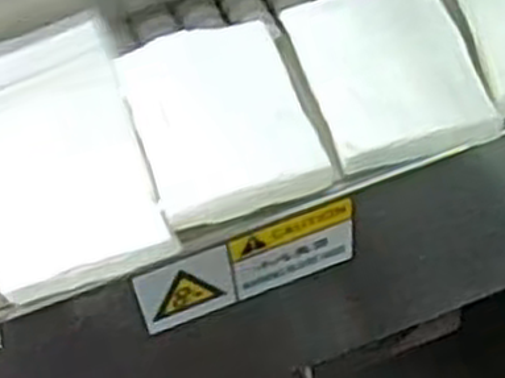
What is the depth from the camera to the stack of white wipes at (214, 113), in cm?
44.1
